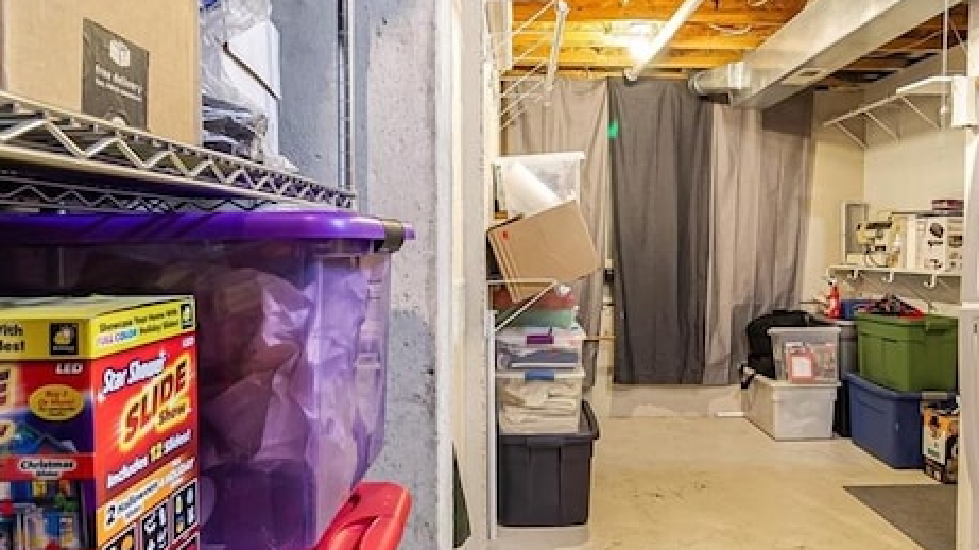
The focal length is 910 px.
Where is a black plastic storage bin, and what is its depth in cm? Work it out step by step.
Position in the image: (546, 476)
Opposite edges: (502, 523), (595, 417)
Span in pixels = √((595 - 502)² + (523 - 417)²) = 141 px
True span ≈ 60.9 cm
Distance from the camera = focal length × true span / span in pixels = 910 × 60.9 / 141 = 393.0 cm
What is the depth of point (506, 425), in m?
3.996
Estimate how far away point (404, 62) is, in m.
2.128
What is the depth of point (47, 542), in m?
1.288
